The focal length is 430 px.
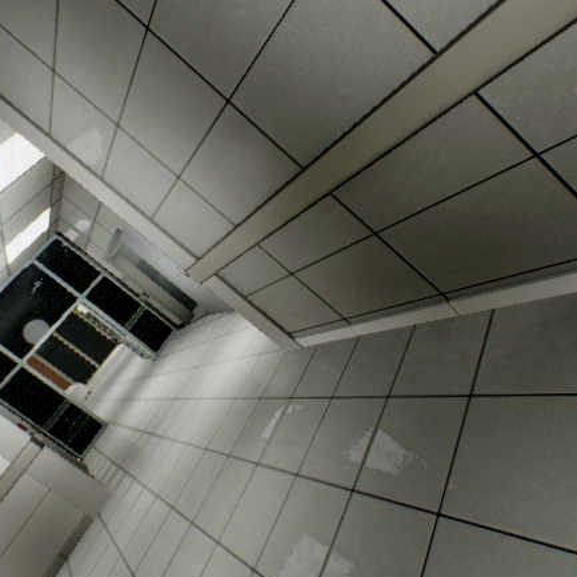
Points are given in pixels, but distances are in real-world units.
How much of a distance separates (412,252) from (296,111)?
91 centimetres

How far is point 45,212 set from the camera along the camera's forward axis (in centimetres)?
673

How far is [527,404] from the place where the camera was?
69.2 inches

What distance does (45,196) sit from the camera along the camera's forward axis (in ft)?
20.1

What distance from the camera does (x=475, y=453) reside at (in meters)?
1.79

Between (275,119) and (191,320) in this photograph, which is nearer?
(275,119)

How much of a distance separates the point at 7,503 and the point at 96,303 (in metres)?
4.56

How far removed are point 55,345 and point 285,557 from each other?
20.7 metres

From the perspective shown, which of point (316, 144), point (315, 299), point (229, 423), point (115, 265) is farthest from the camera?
point (115, 265)

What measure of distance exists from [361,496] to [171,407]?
4032 millimetres

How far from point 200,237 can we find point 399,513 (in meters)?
2.06

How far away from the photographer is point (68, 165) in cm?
310

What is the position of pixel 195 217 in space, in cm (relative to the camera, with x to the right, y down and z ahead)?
(-66, -50, 289)

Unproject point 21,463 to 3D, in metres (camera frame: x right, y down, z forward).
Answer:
(-3.01, 1.95, 4.74)

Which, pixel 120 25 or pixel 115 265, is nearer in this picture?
pixel 120 25

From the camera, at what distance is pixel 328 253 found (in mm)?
2515

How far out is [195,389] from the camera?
17.3 ft

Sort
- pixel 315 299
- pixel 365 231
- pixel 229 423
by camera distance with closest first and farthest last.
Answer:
pixel 365 231
pixel 315 299
pixel 229 423

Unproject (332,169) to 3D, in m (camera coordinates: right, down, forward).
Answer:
(0.19, -0.54, 1.91)

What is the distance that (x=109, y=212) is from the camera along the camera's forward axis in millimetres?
6459

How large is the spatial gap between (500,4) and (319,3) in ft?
1.87

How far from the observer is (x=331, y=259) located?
8.35 ft
